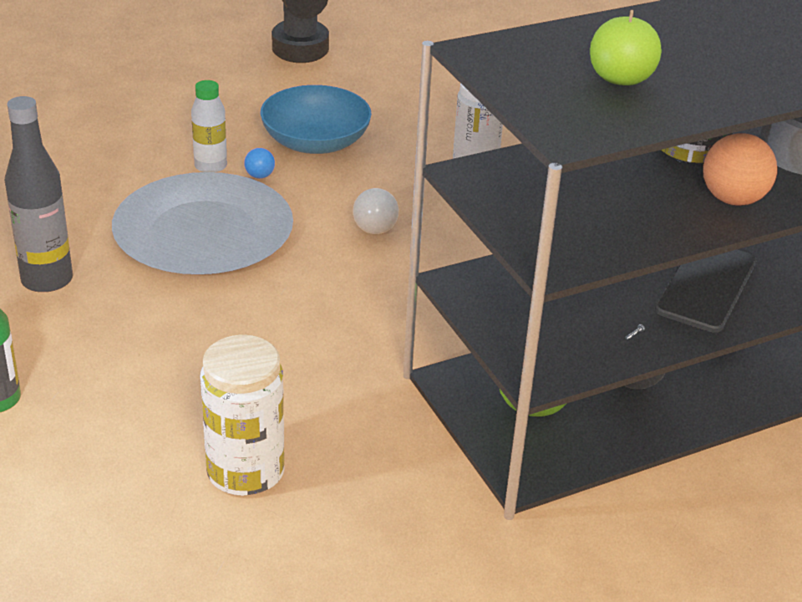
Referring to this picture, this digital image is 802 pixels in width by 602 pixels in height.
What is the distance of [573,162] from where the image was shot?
1.08m

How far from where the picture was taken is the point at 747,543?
130.0 centimetres

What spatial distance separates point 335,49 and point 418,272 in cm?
77.6

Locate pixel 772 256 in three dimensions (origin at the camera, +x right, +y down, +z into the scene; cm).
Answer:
(39.5, -4.8, 144.1)

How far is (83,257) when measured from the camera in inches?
63.72

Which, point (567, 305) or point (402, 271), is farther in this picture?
point (402, 271)

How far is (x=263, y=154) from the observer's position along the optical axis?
174.7 cm

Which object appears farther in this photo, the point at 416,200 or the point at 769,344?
the point at 769,344

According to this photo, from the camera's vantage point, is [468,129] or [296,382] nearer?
[296,382]

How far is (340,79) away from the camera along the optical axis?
1993 mm

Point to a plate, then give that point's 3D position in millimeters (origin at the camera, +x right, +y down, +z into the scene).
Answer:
(202,222), at (-246, -97, 1679)

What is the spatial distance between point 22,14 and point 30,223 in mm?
731

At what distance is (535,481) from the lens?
52.91 inches

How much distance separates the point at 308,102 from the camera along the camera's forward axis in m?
1.89

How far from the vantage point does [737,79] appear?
1.20m

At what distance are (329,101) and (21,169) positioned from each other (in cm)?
54.1

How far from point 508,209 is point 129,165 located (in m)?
0.70

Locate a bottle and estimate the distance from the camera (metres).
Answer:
(209, 128), 1.736 metres

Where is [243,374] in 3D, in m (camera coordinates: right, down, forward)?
(-0.144, 0.067, 1.239)
